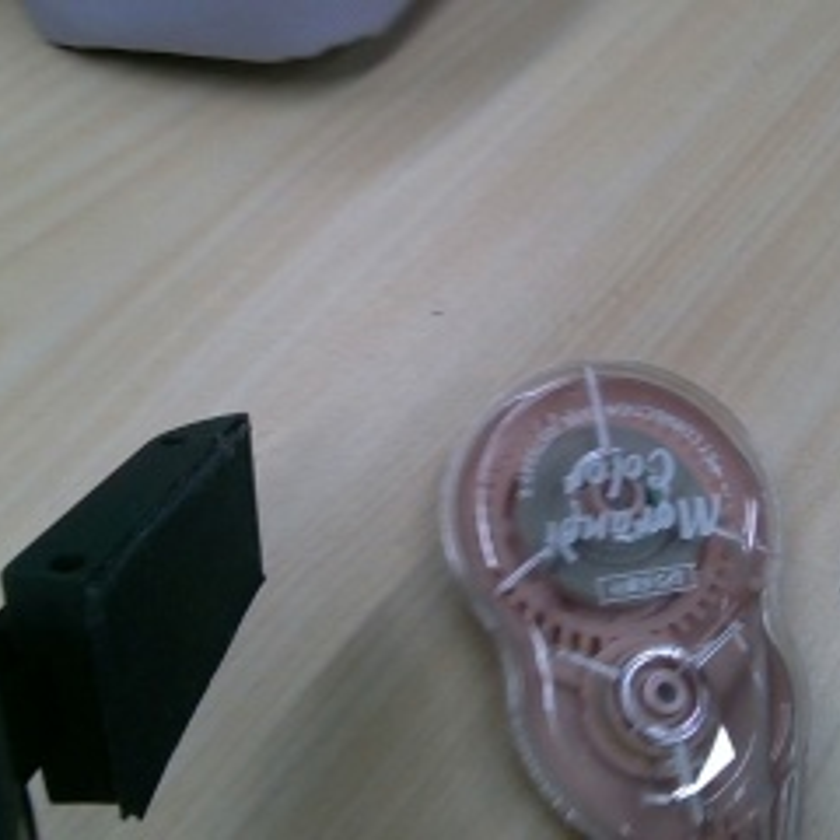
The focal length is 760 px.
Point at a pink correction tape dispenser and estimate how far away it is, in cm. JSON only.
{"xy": [607, 505], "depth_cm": 11.4}
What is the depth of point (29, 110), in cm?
17.6
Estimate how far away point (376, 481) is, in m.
0.133
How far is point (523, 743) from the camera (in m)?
0.107
